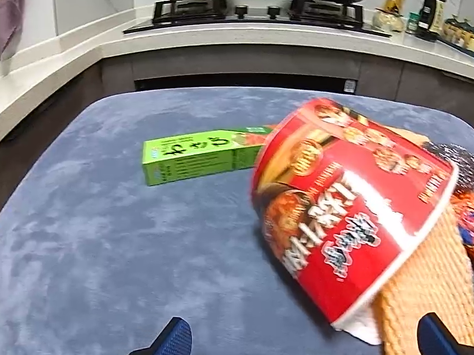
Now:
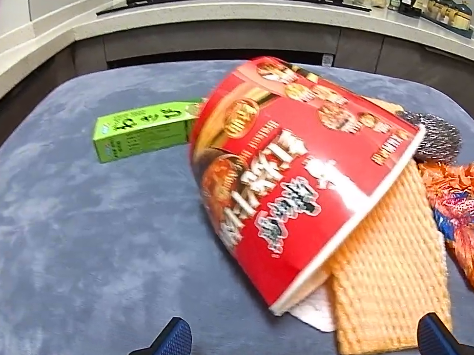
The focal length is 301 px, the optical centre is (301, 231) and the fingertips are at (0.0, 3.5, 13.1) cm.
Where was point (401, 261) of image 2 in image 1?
[436, 282]
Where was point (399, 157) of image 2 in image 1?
[440, 196]
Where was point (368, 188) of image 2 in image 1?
[417, 223]
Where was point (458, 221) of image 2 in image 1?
out of view
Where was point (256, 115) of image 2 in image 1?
[320, 156]
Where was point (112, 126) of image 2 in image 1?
[161, 150]
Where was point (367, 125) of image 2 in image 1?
[413, 166]
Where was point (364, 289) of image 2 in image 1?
[407, 307]
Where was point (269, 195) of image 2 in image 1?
[335, 227]
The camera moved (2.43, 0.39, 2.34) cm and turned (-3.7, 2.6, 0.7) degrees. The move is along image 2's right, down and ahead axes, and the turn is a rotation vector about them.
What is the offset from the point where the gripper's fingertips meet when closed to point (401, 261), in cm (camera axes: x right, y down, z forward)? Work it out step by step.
Same point in image 1: (436, 282)
Lens distortion: too large to triangulate
Estimated depth ≈ 16.2 cm
Right of the camera ≈ 5.6 cm
Down from the camera ≈ 1.7 cm
Offset = (right, down, depth) − fingertips = (5.6, 1.7, 16.2) − (0.0, 3.5, 13.1) = (5.6, -1.8, 3.1) cm
If I closed now, would that point be between the fingertips? no
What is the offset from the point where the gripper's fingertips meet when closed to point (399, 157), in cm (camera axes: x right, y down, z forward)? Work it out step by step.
Same point in image 1: (440, 196)
Lens distortion: too large to triangulate
Estimated depth ≈ 13.1 cm
Right of the camera ≈ 4.5 cm
Down from the camera ≈ -3.4 cm
Offset = (right, down, depth) − fingertips = (4.5, -3.4, 13.1) − (0.0, 3.5, 13.1) = (4.5, -6.9, 0.0) cm
If I closed now, would that point be between the fingertips? no
